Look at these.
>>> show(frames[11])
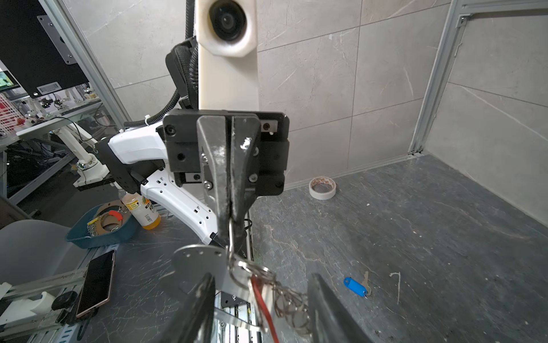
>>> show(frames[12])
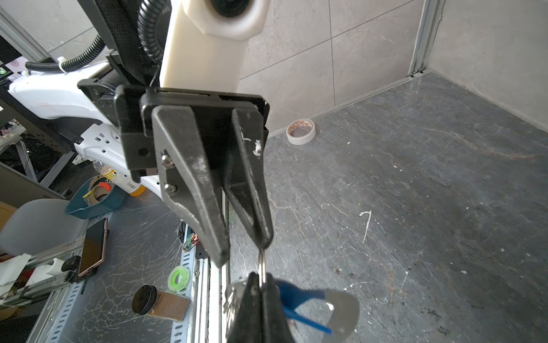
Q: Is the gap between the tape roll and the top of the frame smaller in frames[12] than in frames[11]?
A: yes
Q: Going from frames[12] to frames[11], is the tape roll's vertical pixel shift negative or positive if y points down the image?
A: positive
